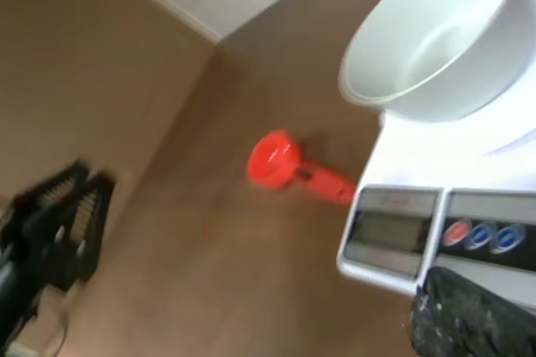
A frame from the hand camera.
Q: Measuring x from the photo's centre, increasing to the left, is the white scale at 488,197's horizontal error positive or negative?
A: negative
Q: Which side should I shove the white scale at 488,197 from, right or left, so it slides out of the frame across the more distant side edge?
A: right
